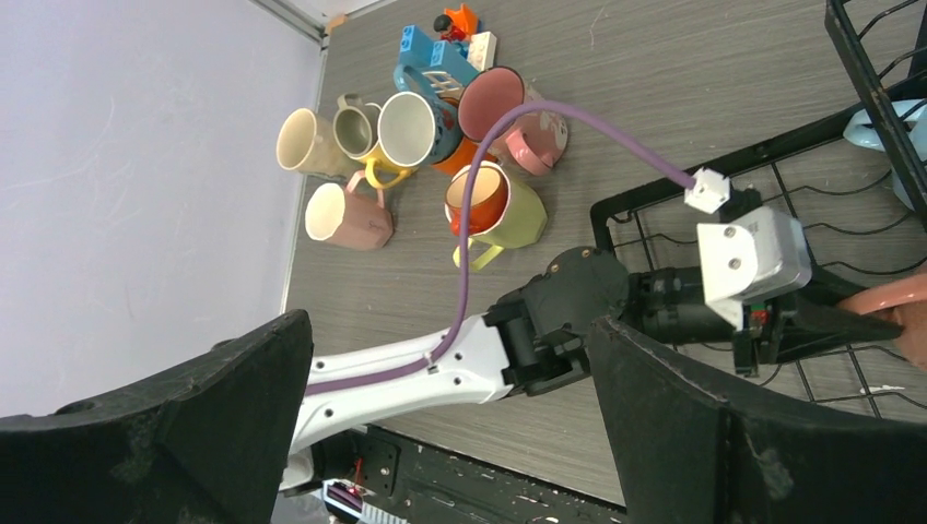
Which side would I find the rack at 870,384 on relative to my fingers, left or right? Right, as far as I can tell.
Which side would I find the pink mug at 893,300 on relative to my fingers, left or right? Right, as far as I can tell.
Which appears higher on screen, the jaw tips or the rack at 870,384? The jaw tips are higher in the photo.
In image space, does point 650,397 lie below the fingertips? Yes.
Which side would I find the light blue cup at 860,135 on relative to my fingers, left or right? Right, as far as I can tell.
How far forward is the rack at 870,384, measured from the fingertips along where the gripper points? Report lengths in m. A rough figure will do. Close to 0.08 m.
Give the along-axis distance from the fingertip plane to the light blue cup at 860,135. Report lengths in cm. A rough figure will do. 23 cm more.
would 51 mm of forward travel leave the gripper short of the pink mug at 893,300 yes
